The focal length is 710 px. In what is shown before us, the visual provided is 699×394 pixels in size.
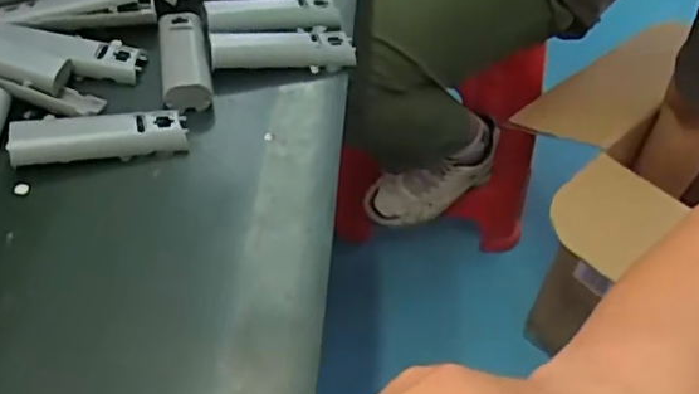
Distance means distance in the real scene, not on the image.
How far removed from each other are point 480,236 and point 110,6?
1.06 meters

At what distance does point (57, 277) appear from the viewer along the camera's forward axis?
37.0 cm

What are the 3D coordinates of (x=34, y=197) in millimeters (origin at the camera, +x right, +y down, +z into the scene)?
(-184, 0, 404)

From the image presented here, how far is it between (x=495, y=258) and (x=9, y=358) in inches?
49.31

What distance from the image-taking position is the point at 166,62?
19.30 inches

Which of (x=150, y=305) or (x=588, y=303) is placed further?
(x=588, y=303)

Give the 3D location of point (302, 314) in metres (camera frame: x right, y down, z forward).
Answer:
(-0.025, 0.062, 0.374)

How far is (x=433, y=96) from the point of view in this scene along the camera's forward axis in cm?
100.4

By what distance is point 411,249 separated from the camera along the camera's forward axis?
1.48 metres

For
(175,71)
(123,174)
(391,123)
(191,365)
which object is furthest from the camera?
(391,123)

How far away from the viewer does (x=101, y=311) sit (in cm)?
35.9

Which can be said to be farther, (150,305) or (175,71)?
(175,71)

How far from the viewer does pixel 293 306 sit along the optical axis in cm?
37.6

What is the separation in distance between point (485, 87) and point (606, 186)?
41.9cm

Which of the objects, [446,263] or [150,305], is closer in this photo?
[150,305]

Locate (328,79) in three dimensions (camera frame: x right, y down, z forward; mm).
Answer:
(-15, -85, 511)

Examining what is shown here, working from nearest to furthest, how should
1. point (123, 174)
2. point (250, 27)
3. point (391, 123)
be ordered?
point (123, 174), point (250, 27), point (391, 123)

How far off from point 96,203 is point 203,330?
0.11 m

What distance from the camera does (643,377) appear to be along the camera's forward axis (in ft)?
0.91

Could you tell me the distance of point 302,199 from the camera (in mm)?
417

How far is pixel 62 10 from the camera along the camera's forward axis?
513 millimetres

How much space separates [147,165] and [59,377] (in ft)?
0.48

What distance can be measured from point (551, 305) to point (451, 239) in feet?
1.15
